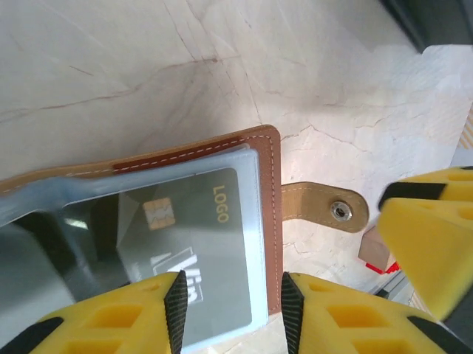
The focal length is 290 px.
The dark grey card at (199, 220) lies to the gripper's left.
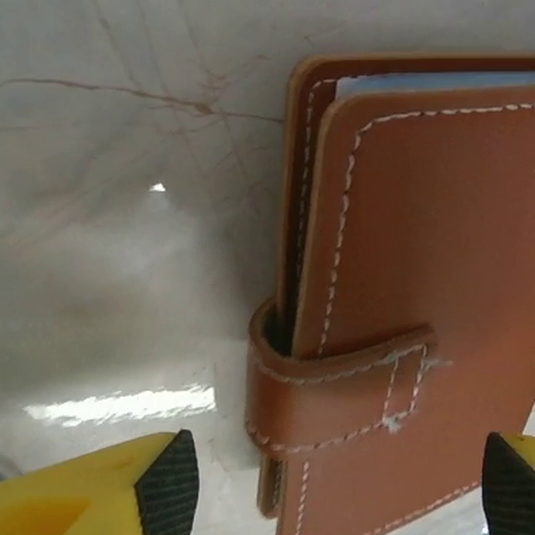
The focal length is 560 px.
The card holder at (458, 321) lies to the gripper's right.
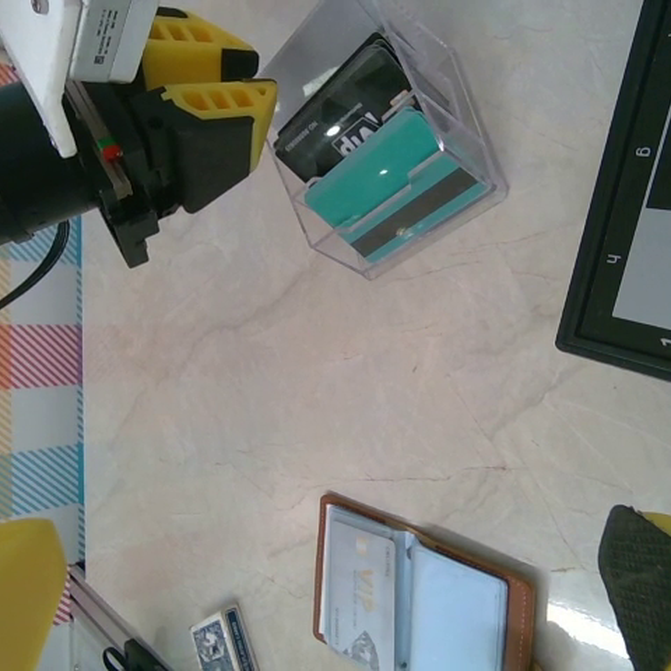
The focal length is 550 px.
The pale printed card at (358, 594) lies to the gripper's right.
